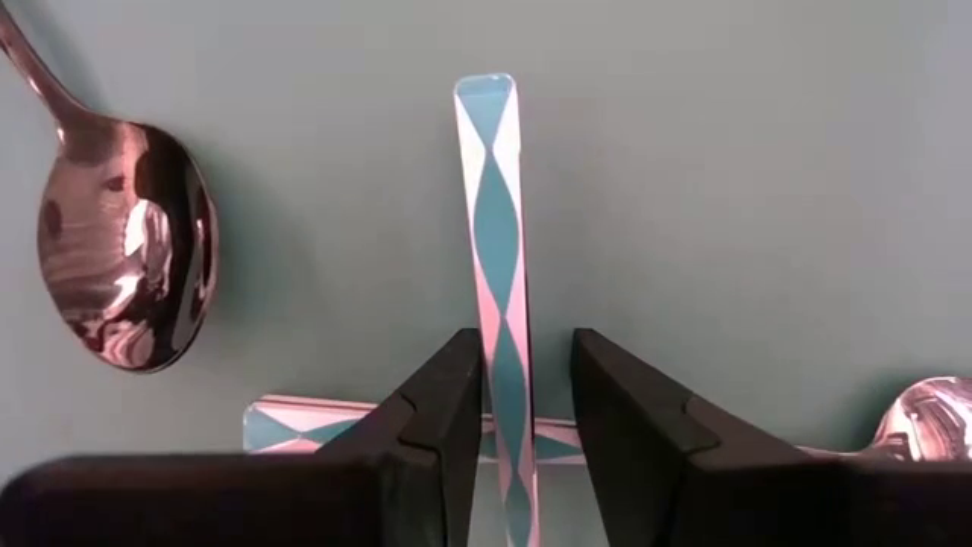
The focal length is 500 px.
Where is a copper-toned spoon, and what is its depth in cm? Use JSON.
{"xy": [123, 243], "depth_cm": 9.3}
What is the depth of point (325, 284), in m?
0.111
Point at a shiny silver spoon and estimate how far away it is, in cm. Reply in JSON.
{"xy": [494, 257], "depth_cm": 9.0}
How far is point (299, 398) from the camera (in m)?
0.112
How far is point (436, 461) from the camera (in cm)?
5.1
